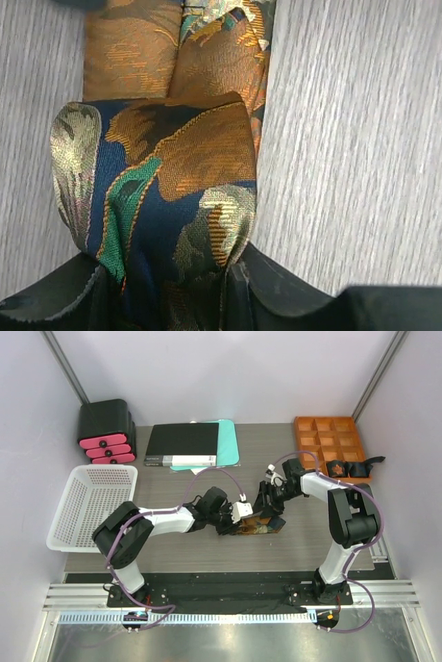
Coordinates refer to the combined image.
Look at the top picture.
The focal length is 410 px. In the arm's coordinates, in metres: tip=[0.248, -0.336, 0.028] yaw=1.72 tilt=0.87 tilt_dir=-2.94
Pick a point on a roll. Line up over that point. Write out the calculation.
Roll: at (163, 189)
Going straight down, the gripper lands at: (174, 225)
Offset right in the image: about 0.001 m
Offset up in the image: about 0.015 m
Image right, in the arm's axes = (cos(yaw), sin(yaw)) = (cos(1.72), sin(1.72)) = (-0.149, 0.989)
Image up, in the arm's axes = (-sin(yaw), cos(yaw)) = (-0.989, -0.149)
Move = offset right * image right + offset up * image up = 0.001 * (-0.149, 0.989) + 0.015 * (-0.989, -0.149) = (-0.015, -0.001) m
Target = tip + move = (0.248, -0.336) + (-0.015, -0.001) = (0.233, -0.337) m
Length of the move = sqrt((-0.015)^2 + (-0.001)^2) = 0.015 m
Already lined up (within 0.02 m)? 0.015 < 0.02, so yes
